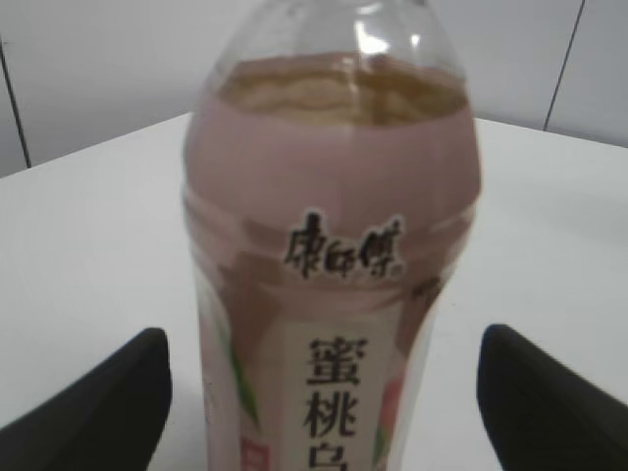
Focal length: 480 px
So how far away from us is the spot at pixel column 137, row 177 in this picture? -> 448 mm
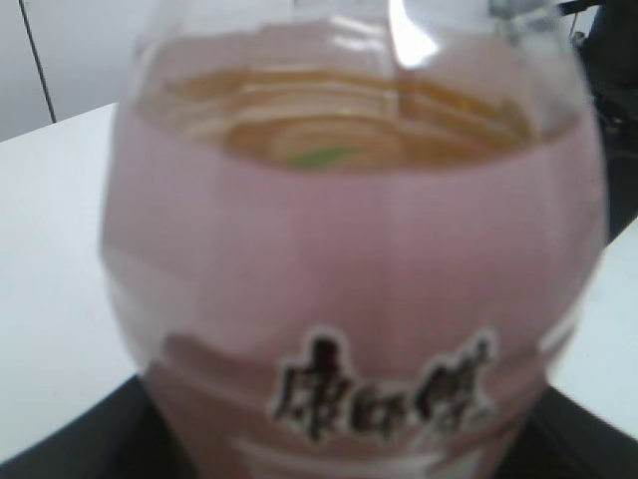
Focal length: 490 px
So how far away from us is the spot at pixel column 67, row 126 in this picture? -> 485 mm
